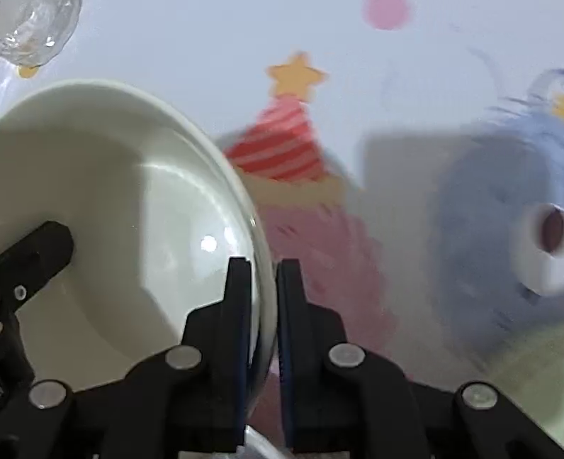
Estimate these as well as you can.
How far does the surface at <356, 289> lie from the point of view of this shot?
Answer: Somewhere near 20.8 cm.
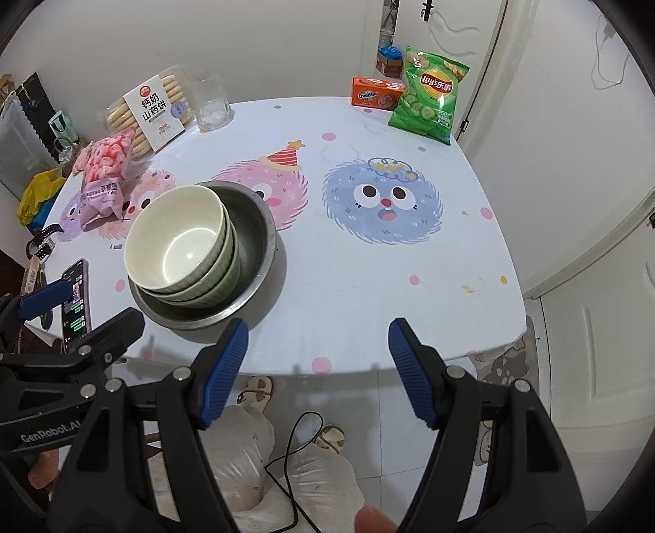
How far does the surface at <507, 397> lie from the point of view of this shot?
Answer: Somewhere near 6.0 cm.
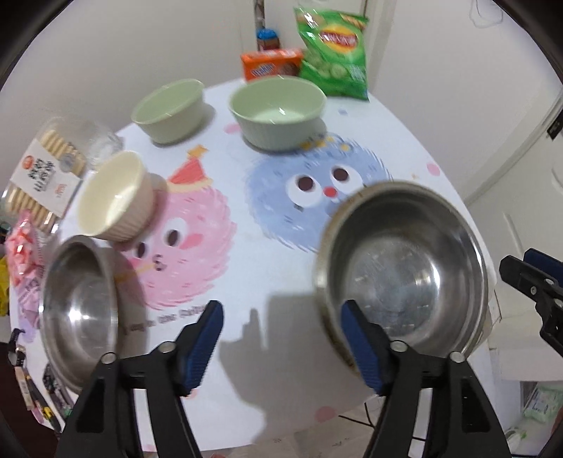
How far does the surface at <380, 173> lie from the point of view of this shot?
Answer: Somewhere near 24.1 cm.
